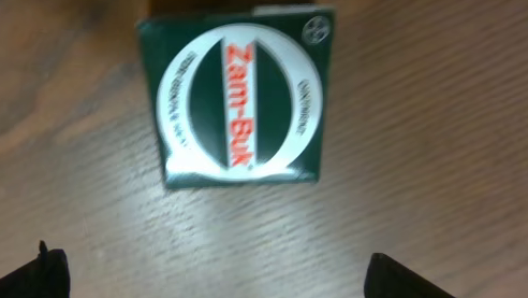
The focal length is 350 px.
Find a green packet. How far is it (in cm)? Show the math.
Location: (235, 66)
Endpoints: (152, 100), (325, 92)
Span in pixels = sqrt((325 - 152)^2 + (100 - 92)^2) = 173 px
Actual span: about 5.8 cm
Distance = focal length * actual span / span in pixels = 350 * 5.8 / 173 = 11.7 cm
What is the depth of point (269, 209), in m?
0.169
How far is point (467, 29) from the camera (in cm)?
13.3
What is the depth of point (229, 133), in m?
0.123
